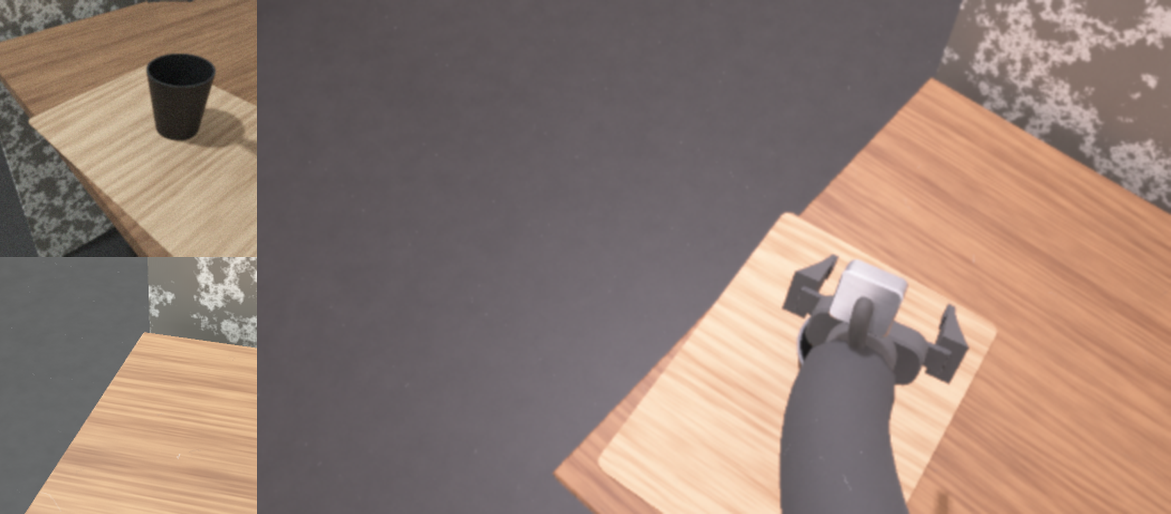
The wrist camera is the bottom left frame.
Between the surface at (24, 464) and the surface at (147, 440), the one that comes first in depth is the surface at (147, 440).
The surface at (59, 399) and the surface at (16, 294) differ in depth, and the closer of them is the surface at (59, 399).
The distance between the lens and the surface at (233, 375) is 1.9 feet.
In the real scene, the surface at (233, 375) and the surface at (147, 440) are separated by 0.3 feet, point to point.
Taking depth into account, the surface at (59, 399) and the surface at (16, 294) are 2.2 feet apart.
